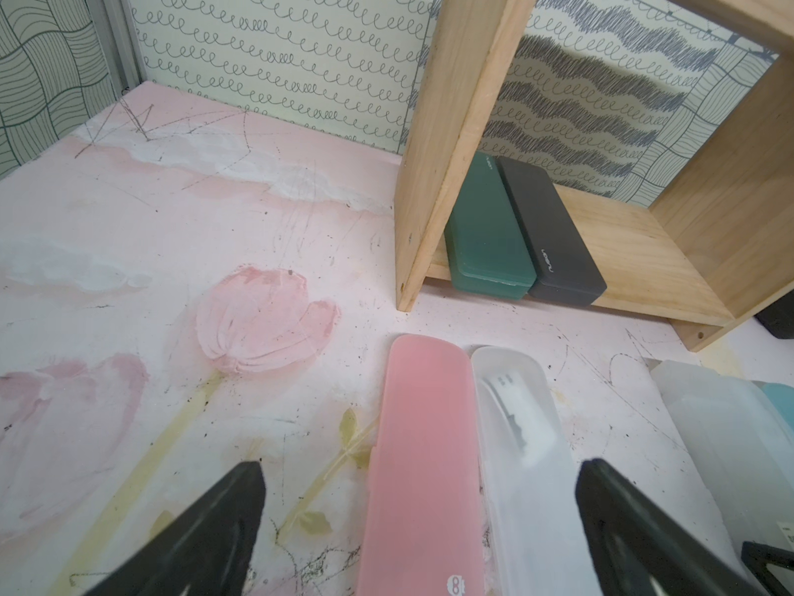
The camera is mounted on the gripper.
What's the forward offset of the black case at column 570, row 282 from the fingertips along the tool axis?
201 millimetres
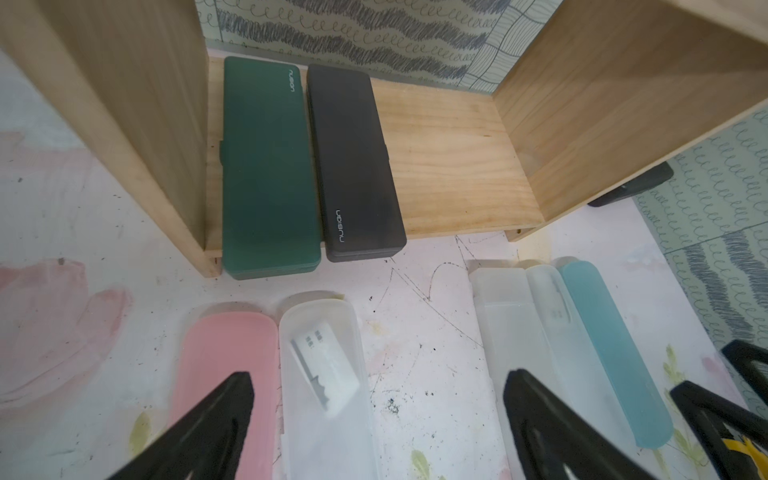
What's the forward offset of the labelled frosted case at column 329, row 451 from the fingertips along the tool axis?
68 millimetres
